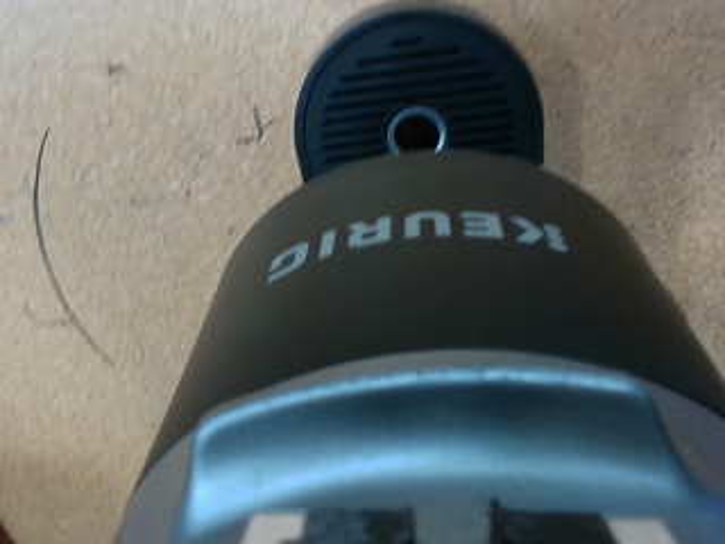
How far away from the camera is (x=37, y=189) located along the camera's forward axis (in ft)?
1.267

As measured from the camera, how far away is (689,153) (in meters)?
0.364

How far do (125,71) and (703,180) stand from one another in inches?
11.99

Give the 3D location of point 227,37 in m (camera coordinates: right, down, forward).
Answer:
(-0.071, -0.114, 0.340)

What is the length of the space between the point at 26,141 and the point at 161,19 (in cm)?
10.4

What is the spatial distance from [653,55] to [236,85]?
0.674 feet

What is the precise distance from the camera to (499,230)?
4.86 inches

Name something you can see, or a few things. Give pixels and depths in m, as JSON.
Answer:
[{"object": "empty round drip tray", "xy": [413, 114], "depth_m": 0.327}, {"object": "silver logo", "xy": [411, 218], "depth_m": 0.127}]

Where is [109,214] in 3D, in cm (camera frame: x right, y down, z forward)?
(-14.8, -3.2, 39.2)

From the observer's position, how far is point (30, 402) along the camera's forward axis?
46.8cm

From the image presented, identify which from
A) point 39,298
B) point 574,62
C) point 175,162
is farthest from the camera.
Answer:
point 39,298

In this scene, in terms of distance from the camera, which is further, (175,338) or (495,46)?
(175,338)

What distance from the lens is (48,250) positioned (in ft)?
1.333

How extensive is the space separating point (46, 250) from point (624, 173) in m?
0.328

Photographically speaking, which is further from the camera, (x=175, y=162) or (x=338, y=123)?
(x=175, y=162)

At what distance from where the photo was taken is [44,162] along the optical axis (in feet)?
1.238

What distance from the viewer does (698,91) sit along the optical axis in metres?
0.347

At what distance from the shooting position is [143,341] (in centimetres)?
43.8
